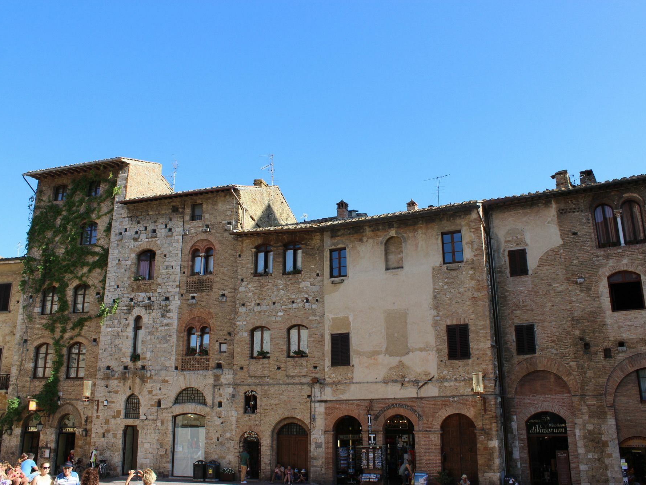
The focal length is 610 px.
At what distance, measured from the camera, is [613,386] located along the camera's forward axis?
21532mm

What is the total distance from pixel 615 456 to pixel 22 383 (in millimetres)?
25379

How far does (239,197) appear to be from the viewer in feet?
92.1

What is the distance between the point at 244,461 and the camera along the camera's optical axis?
24.6 m

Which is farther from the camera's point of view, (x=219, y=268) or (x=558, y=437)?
(x=219, y=268)

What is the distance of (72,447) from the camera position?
28419 mm

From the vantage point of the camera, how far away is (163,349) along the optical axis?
27.2 m

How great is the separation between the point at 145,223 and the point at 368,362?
12801mm

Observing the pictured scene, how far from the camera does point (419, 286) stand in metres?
24.0

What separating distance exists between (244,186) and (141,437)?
39.4 ft

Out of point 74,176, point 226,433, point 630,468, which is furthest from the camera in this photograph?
point 74,176

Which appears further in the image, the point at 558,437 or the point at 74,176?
the point at 74,176

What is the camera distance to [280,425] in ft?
82.2

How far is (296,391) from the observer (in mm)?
24924

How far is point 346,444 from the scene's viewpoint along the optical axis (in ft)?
79.2

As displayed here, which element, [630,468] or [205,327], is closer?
[630,468]

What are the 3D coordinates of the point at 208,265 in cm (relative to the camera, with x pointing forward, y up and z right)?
(2786, -104, -523)

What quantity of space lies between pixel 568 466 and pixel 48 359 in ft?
75.4

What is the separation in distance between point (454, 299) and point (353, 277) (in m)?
4.25

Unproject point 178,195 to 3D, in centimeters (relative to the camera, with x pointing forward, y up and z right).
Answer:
(2862, 221, -676)

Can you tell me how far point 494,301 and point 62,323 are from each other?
1980cm

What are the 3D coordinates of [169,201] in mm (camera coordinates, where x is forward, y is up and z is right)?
(29111, 1973, -7310)

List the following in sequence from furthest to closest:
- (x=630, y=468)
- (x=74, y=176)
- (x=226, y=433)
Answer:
(x=74, y=176) → (x=226, y=433) → (x=630, y=468)
